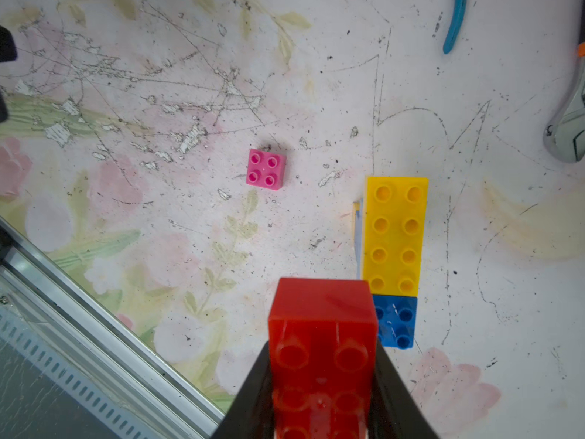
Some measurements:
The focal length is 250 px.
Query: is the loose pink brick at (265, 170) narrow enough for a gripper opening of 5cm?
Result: Yes
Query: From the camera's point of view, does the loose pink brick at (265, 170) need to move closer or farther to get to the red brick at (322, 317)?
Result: closer
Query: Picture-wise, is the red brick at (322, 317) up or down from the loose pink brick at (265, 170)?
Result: down
